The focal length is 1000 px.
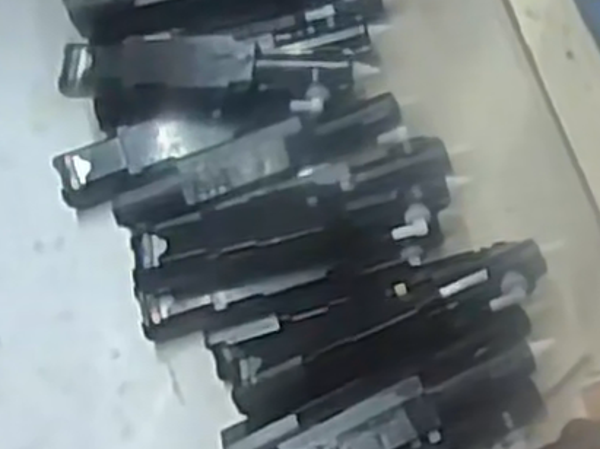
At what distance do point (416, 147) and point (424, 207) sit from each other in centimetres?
3.8

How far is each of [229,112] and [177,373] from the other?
0.348 ft

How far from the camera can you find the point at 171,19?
1.406ft

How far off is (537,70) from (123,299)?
199 mm

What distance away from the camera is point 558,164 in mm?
413

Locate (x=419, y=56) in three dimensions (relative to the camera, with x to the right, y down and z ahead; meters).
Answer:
(0.054, -0.076, 0.443)

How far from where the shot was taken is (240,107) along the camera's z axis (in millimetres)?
414

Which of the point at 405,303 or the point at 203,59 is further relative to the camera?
the point at 203,59

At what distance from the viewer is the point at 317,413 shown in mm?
370

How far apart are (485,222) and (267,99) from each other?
0.103 metres

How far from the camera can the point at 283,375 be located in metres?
0.363

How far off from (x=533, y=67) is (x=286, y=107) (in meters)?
0.110

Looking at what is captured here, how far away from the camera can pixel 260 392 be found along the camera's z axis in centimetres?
36.7

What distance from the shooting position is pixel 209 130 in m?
0.416

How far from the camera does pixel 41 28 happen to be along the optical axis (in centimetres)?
47.1

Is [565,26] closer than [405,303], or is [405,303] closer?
[405,303]

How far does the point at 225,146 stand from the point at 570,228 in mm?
145

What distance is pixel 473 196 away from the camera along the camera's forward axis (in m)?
0.416

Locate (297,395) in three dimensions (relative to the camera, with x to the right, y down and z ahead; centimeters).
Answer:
(0.0, 6.1, 36.7)

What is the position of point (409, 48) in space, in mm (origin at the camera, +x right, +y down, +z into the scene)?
(49, -79, 444)
